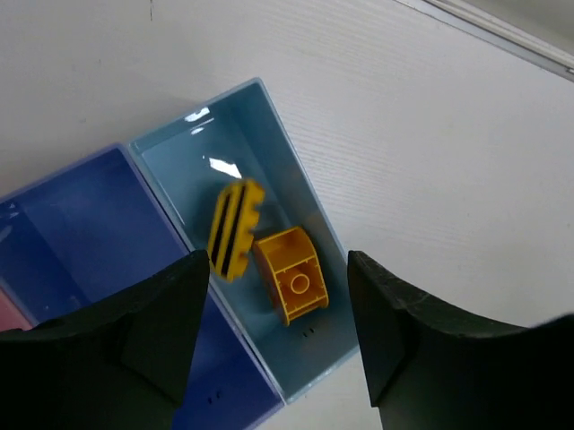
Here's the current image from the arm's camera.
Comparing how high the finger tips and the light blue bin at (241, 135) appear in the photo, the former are lower.
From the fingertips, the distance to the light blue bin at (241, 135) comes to 0.121 metres.
